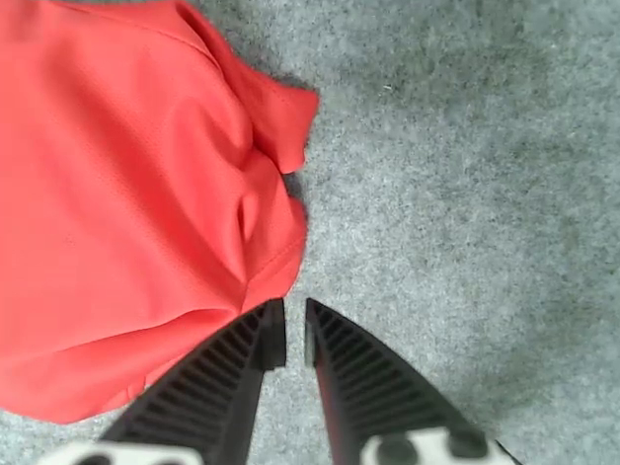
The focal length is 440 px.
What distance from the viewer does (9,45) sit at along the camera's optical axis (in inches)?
5.62

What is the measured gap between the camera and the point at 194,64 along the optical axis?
0.511ft

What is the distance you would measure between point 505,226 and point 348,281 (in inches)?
3.24

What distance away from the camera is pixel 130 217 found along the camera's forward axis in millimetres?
156

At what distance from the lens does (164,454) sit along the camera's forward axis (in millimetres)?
71

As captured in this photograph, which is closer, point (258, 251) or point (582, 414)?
point (258, 251)

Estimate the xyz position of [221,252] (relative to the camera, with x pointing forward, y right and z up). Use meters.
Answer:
(0.170, -0.034, -0.008)

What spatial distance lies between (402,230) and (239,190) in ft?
0.313

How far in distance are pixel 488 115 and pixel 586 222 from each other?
7.4 cm

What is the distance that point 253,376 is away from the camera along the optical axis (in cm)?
10.1

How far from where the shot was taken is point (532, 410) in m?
0.246

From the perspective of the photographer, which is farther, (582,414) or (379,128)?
(582,414)

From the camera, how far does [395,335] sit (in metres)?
0.236

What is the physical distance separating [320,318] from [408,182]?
118 millimetres

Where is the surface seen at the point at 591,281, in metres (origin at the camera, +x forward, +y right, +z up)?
(0.227, 0.143, -0.025)

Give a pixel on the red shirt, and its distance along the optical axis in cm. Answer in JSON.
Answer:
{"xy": [125, 215], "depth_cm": 15.6}

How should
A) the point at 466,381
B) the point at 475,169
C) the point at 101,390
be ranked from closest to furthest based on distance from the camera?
the point at 101,390
the point at 475,169
the point at 466,381

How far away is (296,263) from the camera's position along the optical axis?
8.33 inches
